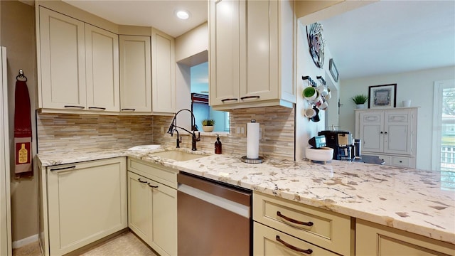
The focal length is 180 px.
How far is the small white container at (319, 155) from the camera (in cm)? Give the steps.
Edges: (305, 154), (333, 154)
Actual size: about 21.4 cm
Size in pixels = 333 - 305 = 28 px
Depth = focal length * actual size / size in pixels = 180 * 21.4 / 28 = 137.6 cm
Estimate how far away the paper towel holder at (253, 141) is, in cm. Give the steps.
Edges: (255, 119), (248, 163)
Actual size: about 34.4 cm
Size in pixels = sqrt((255 - 248)^2 + (163 - 119)^2) = 45 px
Depth = focal length * actual size / size in pixels = 180 * 34.4 / 45 = 137.6 cm
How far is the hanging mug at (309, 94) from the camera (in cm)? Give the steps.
Edges: (302, 93), (317, 93)
Actual size: about 12.5 cm
Size in pixels = 317 - 302 = 15 px
Depth = focal length * actual size / size in pixels = 180 * 12.5 / 15 = 150.0 cm
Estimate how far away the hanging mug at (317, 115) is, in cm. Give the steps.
Edges: (314, 106), (315, 122)
Actual size: about 15.6 cm
Size in pixels = sqrt((315 - 314)^2 + (122 - 106)^2) = 16 px
Depth = focal length * actual size / size in pixels = 180 * 15.6 / 16 = 175.5 cm
